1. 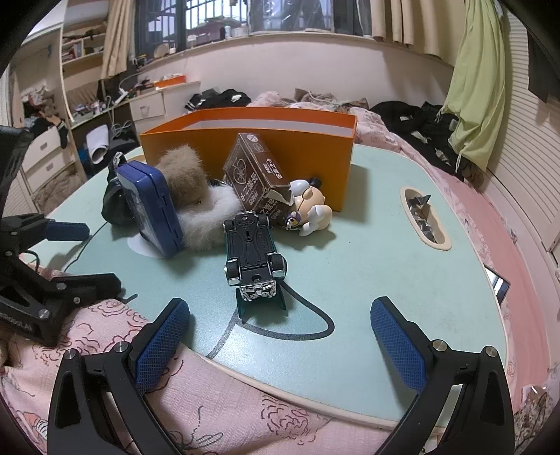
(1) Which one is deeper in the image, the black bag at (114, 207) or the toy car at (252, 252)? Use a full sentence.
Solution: Ranking the toy car at (252, 252) and the black bag at (114, 207) by depth, the farther comes out as the black bag.
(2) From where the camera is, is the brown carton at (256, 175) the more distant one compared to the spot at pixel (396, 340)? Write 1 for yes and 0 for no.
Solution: 1
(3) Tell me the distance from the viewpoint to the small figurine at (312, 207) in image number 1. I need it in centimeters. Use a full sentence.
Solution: The small figurine at (312, 207) in image number 1 appears at a camera distance of 16.4 centimetres.
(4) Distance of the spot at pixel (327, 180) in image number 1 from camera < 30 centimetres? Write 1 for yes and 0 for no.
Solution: 1
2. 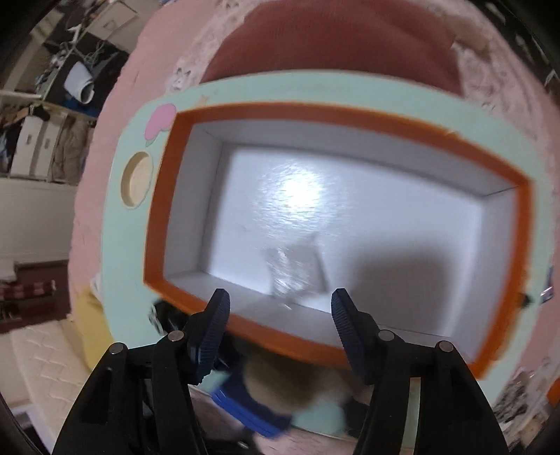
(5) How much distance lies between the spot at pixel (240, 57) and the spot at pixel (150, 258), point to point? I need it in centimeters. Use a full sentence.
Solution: The real-world distance between the spot at pixel (240, 57) and the spot at pixel (150, 258) is approximately 26.0 centimetres.
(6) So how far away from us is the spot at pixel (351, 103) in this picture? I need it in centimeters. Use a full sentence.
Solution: The camera sees the spot at pixel (351, 103) at a depth of 16.8 centimetres.
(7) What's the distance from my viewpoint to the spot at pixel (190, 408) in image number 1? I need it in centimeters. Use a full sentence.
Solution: The estimated depth of the spot at pixel (190, 408) in image number 1 from the camera is 7.0 centimetres.
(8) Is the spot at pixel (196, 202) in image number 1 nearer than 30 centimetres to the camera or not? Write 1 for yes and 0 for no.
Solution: 1
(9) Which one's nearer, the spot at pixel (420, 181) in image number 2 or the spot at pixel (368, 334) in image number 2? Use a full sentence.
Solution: Out of the spot at pixel (420, 181) in image number 2 and the spot at pixel (368, 334) in image number 2, closest to the camera is the spot at pixel (368, 334) in image number 2.
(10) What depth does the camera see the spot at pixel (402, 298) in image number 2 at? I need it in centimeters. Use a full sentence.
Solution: The distance between the lens and the spot at pixel (402, 298) in image number 2 is 15.8 centimetres.
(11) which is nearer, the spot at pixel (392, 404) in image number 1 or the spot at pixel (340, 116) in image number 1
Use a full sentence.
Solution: When the spot at pixel (392, 404) in image number 1 and the spot at pixel (340, 116) in image number 1 are compared by distance to the camera, the closer is the spot at pixel (392, 404) in image number 1.
